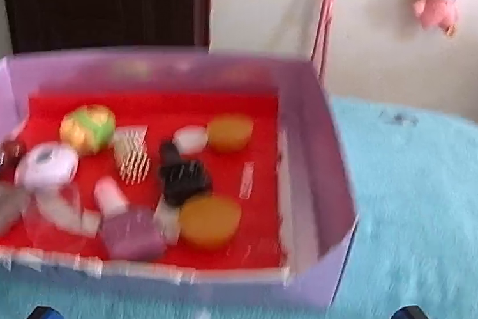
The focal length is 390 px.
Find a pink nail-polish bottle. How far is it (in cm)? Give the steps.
Pixel: (130, 234)
Edge pixels: (100, 230), (149, 209)
Size in the image = √((149 - 100)² + (230 - 209)²) = 53 px
Actual size ≈ 3.1 cm
Depth = focal length · actual size / size in the image = 390 · 3.1 / 53 = 22.8 cm
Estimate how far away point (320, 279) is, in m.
0.174
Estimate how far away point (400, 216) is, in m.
0.259
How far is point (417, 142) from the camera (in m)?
0.346
